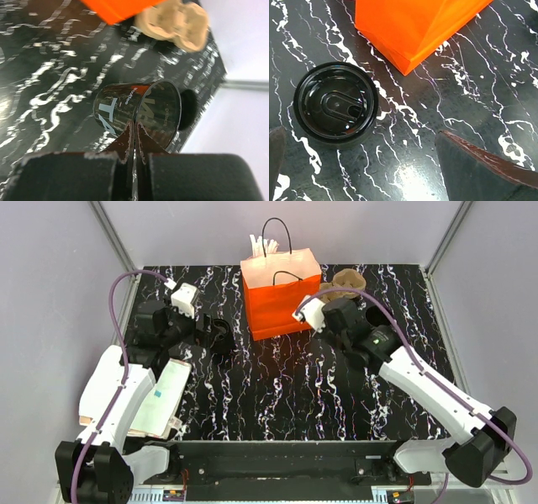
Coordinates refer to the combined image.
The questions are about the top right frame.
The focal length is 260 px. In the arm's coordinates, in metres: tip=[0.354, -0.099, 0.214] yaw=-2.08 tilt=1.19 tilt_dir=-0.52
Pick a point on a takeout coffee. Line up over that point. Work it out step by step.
Takeout coffee: at (336, 111)
Where the gripper would land: (356, 167)
Error right in the image ≈ -0.024 m
Error up in the image ≈ 0.054 m
Image right, in the arm's axes = (cos(yaw), sin(yaw)) = (cos(-2.08), sin(-2.08)) = (-0.487, -0.873)
Image up, in the arm's axes = (-sin(yaw), cos(yaw)) = (0.873, -0.487)
Move = error right * image right + error up * image up = -0.024 * (-0.487, -0.873) + 0.054 * (0.873, -0.487) = (0.059, -0.005) m
New position = tip + move = (0.354, -0.099) + (0.059, -0.005) = (0.413, -0.104) m
Length of the move = sqrt(0.059^2 + (-0.005)^2) = 0.059 m
Lined up before the move (within 0.02 m)? 0.059 >= 0.02, so no
